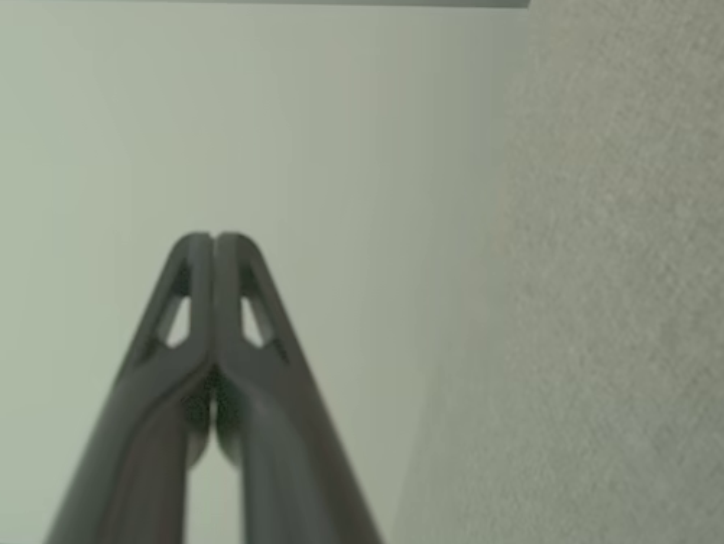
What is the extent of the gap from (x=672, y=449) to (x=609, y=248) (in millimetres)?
75

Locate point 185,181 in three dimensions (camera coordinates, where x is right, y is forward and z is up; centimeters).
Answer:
(-19.3, 75.6, 10.1)

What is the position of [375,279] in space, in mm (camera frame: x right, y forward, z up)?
(13, 885, -7)

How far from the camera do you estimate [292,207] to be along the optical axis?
0.800 m

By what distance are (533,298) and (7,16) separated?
545mm

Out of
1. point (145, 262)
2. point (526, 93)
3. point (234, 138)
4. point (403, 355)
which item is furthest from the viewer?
point (403, 355)

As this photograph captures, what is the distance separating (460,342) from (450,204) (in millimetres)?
367

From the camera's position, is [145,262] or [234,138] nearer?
[234,138]

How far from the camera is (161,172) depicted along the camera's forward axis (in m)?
0.744

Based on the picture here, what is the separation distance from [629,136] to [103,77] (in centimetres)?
54.4

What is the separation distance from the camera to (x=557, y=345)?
13.00 inches

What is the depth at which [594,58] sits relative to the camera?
304 millimetres

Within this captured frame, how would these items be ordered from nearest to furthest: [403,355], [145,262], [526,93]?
[526,93], [145,262], [403,355]

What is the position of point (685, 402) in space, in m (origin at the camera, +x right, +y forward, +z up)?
(0.098, 0.244, -0.039)

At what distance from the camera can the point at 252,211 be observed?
2.605 feet

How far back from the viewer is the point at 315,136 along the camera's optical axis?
2.435 feet

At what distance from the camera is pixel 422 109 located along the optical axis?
73.8 centimetres

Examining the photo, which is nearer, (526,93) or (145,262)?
(526,93)

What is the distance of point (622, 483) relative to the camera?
0.916 feet

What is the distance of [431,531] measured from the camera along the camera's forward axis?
1.763 feet

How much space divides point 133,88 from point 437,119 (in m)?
0.312

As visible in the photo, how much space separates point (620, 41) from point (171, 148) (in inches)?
21.11
